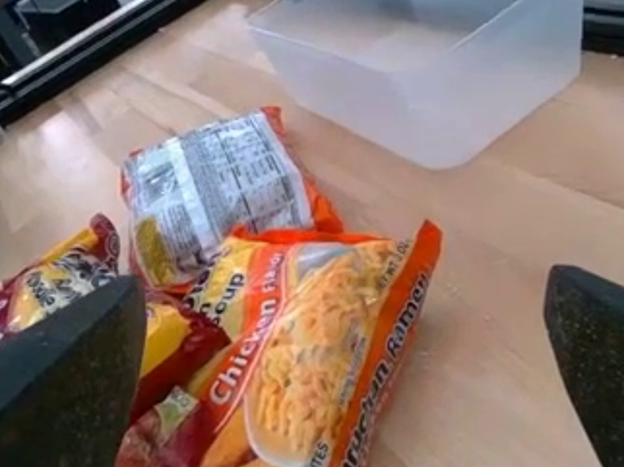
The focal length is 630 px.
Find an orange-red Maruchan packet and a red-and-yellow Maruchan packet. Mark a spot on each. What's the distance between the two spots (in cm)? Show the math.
Orange-red Maruchan packet: at (312, 297), depth ≈ 23.3 cm
Red-and-yellow Maruchan packet: at (218, 181), depth ≈ 33.7 cm
Gap across the image ≈ 6.5 cm
Depth gap = 33.7 - 23.3 = 10.4 cm
Total distance = √(gap across the image² + depth gap²) = √(6.5² + 10.4²) = 12.3 cm
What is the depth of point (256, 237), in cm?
29.1
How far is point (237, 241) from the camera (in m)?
0.296
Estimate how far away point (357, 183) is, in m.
0.354
